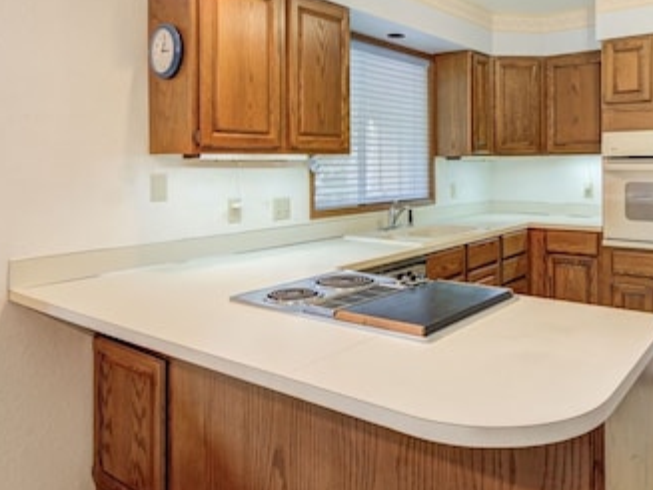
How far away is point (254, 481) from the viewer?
1601 millimetres

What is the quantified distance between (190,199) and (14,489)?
1.16 meters

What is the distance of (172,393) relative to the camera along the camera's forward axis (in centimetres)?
182

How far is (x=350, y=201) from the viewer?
132 inches

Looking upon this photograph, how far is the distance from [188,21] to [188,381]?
1.29 meters

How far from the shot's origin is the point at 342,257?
8.36 feet

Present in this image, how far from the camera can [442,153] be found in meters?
3.90

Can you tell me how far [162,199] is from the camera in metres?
2.45

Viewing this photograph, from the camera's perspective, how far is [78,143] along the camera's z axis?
7.23 ft

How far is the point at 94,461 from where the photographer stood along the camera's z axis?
2.34m

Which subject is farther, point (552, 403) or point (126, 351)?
point (126, 351)

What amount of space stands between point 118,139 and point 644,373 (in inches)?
78.7

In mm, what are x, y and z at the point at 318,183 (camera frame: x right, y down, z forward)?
(-26, -350, 3102)

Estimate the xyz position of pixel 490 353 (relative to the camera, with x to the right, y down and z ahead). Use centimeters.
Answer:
(37, 24, 125)

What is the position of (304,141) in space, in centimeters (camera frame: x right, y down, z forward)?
(-9, -48, 254)

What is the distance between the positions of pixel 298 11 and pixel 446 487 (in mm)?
2017

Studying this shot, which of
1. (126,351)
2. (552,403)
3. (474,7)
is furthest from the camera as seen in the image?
(474,7)

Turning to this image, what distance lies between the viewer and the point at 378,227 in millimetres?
3475

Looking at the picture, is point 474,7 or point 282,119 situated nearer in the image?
point 282,119

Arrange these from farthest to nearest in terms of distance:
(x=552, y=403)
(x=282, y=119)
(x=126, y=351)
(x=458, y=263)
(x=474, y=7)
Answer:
(x=474, y=7), (x=458, y=263), (x=282, y=119), (x=126, y=351), (x=552, y=403)

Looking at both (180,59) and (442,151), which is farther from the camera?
(442,151)

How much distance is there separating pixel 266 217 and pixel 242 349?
151 cm

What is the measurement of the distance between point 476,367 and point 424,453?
0.72 feet
